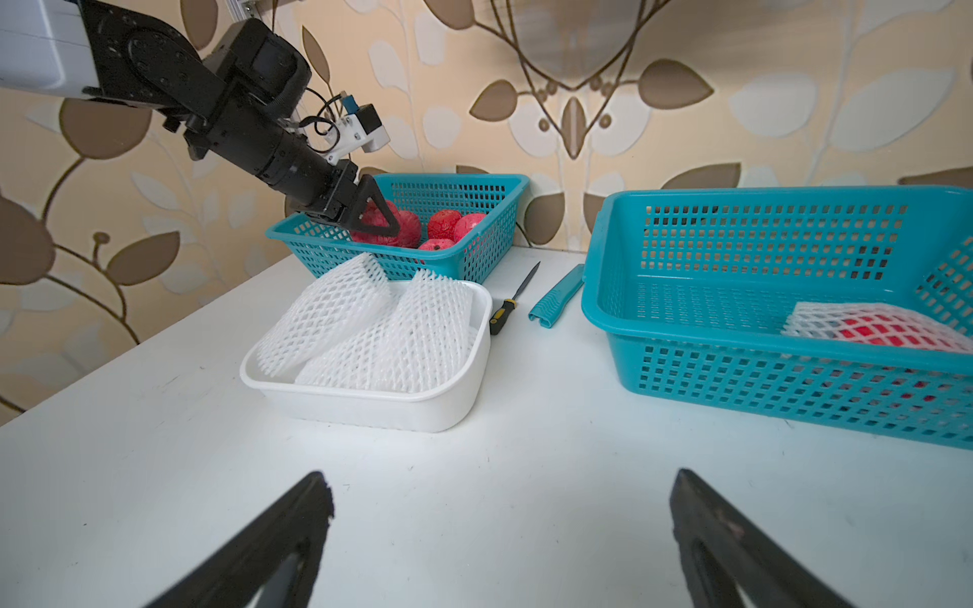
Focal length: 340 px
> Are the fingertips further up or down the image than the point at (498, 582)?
Up.
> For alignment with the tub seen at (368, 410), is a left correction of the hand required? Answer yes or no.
Yes.
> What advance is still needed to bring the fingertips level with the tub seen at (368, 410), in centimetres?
17.3
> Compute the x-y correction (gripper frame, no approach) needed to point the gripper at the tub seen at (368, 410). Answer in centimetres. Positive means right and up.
[-11.7, -13.7]
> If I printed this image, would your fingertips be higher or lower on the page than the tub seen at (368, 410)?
Lower.
